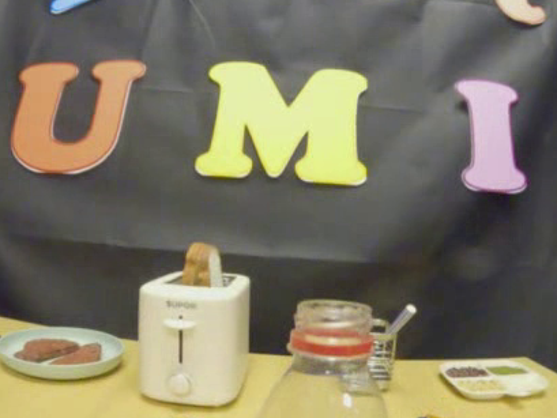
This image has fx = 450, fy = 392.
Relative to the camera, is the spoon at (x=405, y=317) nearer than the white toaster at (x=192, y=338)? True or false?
False.
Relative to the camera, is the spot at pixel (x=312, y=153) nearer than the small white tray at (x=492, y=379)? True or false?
False.
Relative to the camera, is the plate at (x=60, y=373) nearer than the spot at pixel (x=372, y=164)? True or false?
True.
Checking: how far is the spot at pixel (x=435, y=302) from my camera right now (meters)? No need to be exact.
It's 0.84 m away.
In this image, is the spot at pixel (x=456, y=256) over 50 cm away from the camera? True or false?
True.
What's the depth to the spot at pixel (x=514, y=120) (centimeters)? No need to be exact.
It's roughly 91 cm from the lens.
